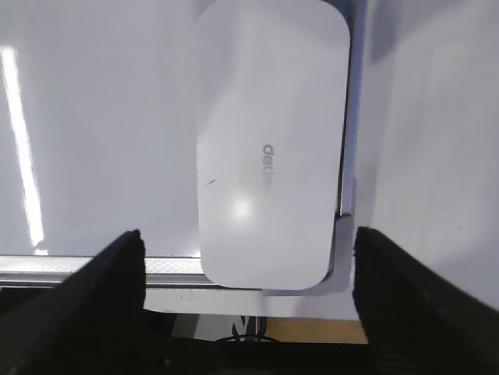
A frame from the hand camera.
The three-part move needed to put the fingertips on the eraser located at column 269, row 149 is 1.0 cm right, 1.7 cm up and 4.8 cm forward.
